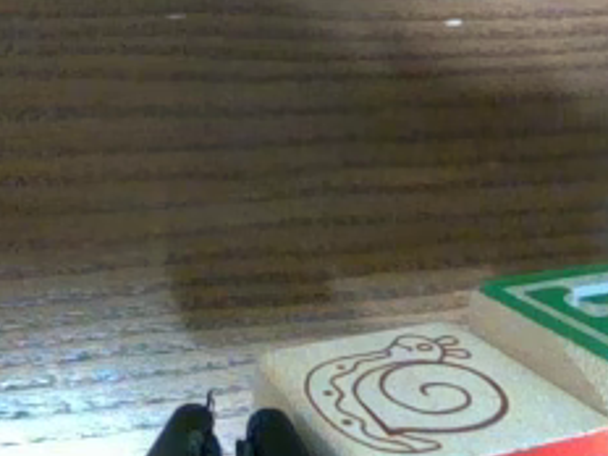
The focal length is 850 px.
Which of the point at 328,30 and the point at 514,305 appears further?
the point at 328,30

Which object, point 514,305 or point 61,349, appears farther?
point 61,349

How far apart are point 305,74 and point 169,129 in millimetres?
25

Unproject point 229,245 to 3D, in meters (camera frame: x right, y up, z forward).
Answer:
(-0.013, -0.003, 0.141)

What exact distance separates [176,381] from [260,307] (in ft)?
0.06

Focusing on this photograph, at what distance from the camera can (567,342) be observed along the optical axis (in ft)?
0.33

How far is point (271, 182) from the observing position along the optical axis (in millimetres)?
142

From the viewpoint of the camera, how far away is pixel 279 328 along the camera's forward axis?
0.478 ft

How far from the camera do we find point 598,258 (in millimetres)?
169

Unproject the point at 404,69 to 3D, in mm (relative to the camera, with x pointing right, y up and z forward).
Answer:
(17, 28, 149)

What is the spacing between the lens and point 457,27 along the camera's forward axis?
152 mm

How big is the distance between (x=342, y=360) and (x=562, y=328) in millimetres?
26

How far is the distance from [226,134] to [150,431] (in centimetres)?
5.0

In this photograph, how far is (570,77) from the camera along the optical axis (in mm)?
162

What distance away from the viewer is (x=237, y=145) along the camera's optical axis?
0.456 ft

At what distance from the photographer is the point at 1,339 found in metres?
0.13

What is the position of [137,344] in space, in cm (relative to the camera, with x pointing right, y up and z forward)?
(-2.7, -1.9, 13.7)

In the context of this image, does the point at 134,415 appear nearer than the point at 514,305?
No

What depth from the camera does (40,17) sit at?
125 mm
